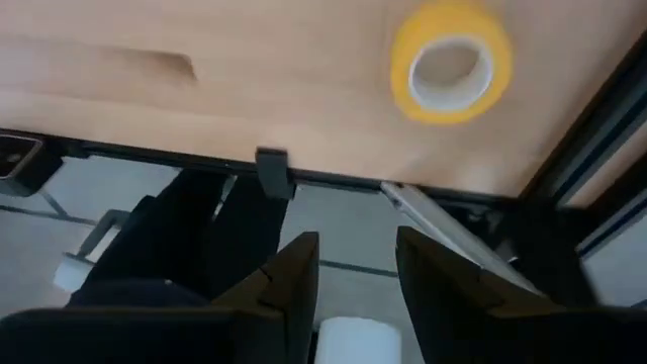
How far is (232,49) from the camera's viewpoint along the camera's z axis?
0.20 meters

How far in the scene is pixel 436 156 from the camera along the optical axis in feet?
0.79

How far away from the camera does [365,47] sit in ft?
0.62

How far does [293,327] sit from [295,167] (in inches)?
8.38

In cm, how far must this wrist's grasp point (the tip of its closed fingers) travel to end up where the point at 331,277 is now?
205.8

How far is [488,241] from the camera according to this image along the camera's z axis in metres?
0.25

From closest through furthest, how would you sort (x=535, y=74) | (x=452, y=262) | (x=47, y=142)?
(x=452, y=262) → (x=535, y=74) → (x=47, y=142)

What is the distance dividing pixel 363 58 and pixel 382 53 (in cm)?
1.2

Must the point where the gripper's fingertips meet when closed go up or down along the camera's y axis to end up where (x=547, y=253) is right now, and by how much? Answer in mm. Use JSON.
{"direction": "down", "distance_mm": 27}

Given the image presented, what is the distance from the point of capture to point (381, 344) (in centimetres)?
235.1

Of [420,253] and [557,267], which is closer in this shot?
[420,253]

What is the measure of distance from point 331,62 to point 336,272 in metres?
1.94

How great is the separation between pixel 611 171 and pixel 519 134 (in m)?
0.07

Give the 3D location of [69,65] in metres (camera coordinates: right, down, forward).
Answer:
(-0.180, -0.085, 0.229)

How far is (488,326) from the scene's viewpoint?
0.183ft

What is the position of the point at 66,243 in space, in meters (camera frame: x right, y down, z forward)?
(-1.641, 0.371, 2.063)

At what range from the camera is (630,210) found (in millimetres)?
228

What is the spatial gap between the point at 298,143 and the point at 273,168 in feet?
0.11

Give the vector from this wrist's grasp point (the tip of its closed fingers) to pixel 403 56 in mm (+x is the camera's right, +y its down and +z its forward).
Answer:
(30, -84, 57)

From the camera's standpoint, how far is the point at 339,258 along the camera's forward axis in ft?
6.11

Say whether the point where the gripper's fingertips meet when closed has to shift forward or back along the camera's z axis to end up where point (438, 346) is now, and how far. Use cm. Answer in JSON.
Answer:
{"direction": "back", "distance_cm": 3.4}

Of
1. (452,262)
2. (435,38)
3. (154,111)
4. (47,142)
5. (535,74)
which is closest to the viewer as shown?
(452,262)

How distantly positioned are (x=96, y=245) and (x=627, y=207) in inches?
50.20

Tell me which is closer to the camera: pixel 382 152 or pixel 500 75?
pixel 500 75

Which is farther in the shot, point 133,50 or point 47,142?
point 47,142

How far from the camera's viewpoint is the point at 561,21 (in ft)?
0.54

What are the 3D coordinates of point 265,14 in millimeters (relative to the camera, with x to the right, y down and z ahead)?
(-33, -96, 184)
